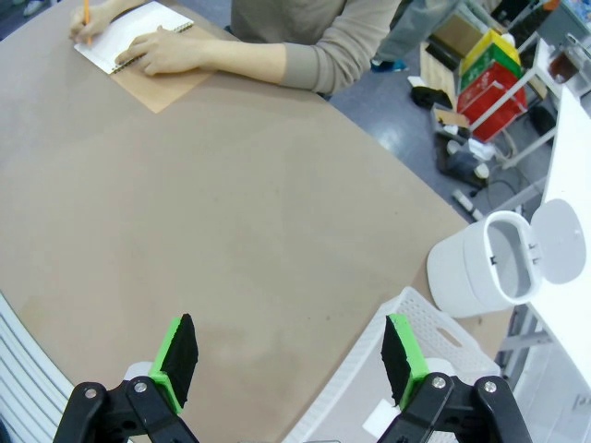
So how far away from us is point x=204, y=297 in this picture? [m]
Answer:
0.410 metres
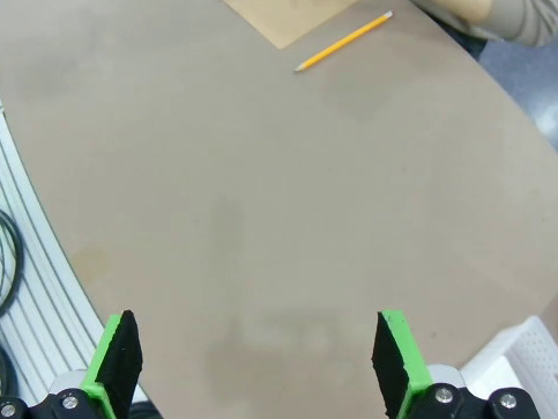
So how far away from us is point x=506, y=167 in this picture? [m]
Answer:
0.482 metres
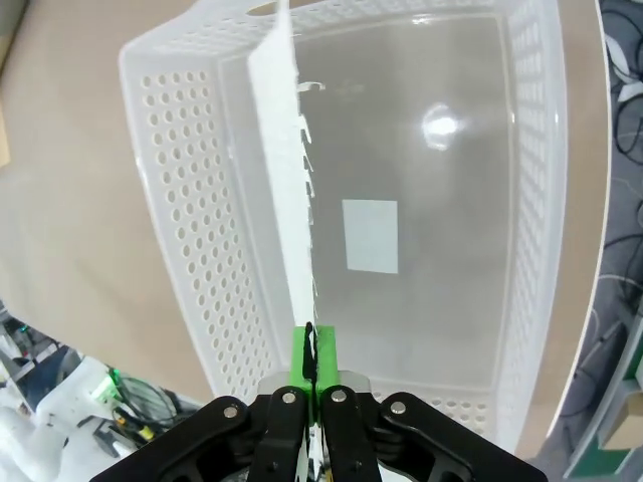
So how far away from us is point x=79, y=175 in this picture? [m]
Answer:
0.337 metres
